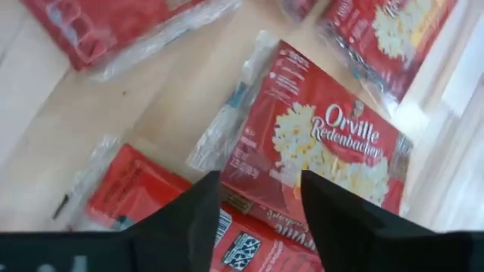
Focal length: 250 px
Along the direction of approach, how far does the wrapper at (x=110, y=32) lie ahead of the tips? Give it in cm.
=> The wrapper at (x=110, y=32): 4.5 centimetres.
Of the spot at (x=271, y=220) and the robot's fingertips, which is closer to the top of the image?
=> The robot's fingertips are closer to the top edge than the spot at (x=271, y=220).
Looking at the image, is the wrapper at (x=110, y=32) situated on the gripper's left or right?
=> The wrapper at (x=110, y=32)? left.
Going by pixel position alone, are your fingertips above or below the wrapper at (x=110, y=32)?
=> In the image, the fingertips are below the wrapper at (x=110, y=32).
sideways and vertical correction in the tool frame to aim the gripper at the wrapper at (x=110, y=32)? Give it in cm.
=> It's 8.0 centimetres left and 6.2 centimetres up in the gripper's frame.
